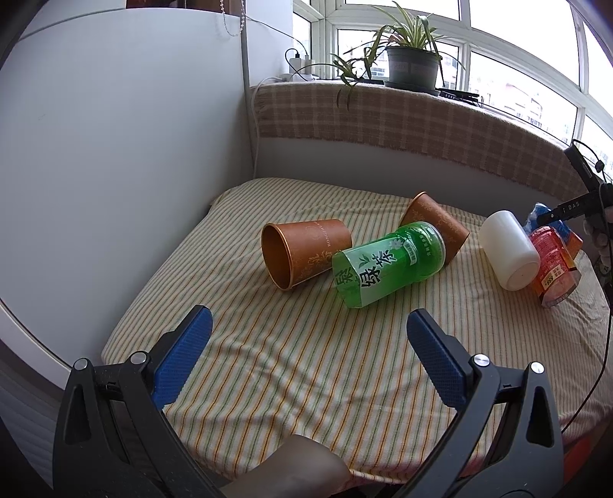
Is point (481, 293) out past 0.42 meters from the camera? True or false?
False
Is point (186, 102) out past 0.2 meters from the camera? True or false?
True
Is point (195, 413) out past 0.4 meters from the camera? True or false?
False
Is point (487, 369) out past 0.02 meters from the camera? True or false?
True
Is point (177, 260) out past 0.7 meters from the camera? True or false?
False
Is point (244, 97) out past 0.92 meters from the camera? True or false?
False
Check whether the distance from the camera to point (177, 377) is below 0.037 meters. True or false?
False
